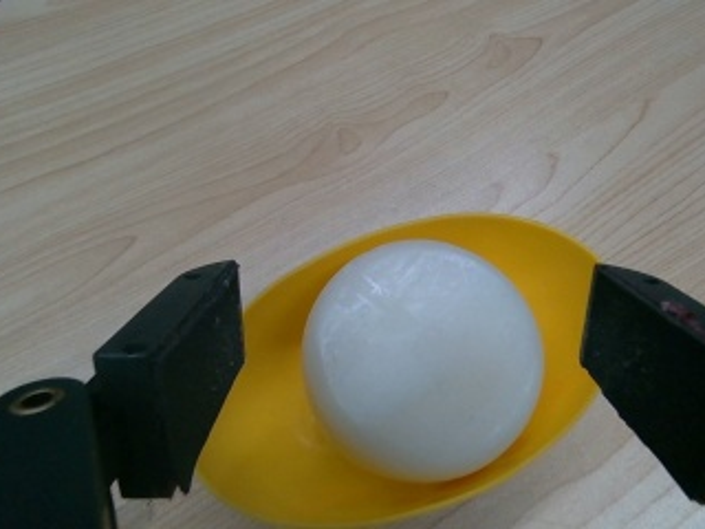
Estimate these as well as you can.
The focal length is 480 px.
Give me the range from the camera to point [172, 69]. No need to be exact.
about 25 centimeters
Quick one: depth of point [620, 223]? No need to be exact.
about 21 centimeters
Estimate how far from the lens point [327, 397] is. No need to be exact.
about 12 centimeters
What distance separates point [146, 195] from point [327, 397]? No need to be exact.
about 14 centimeters
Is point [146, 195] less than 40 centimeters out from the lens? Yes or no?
yes
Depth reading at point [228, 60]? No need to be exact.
about 25 centimeters
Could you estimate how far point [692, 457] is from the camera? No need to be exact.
about 7 centimeters
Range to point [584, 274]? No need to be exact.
about 14 centimeters
